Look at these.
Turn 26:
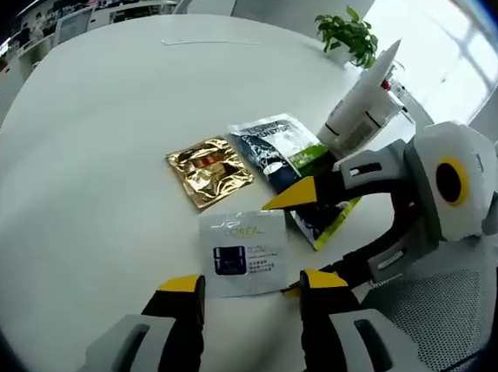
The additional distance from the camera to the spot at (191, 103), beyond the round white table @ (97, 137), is 0.064 metres.
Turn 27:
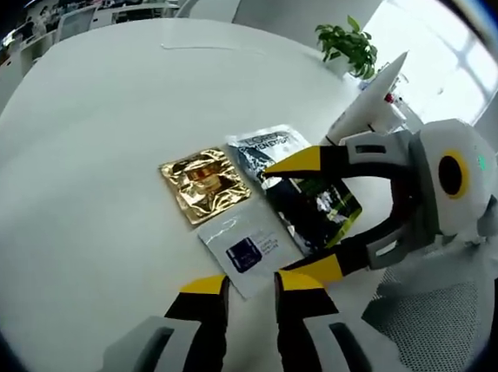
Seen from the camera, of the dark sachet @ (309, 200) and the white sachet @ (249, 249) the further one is the dark sachet.
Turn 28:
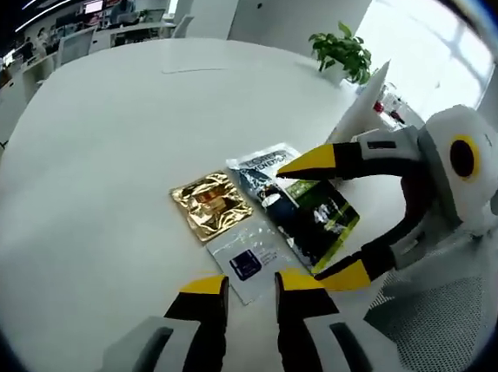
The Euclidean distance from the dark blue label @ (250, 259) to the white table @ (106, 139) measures 0.238 metres.
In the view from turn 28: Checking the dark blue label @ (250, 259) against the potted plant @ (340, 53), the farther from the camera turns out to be the potted plant.
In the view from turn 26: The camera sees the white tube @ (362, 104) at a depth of 0.170 metres.
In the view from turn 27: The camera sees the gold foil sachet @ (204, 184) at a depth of 0.156 metres.
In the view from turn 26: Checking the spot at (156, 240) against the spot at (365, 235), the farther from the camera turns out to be the spot at (365, 235).
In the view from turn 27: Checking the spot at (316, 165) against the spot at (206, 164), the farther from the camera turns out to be the spot at (206, 164).
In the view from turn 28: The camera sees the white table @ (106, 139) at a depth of 0.190 metres.
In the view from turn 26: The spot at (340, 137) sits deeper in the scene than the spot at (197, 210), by 0.068 metres.
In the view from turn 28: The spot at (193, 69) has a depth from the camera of 0.390 metres.
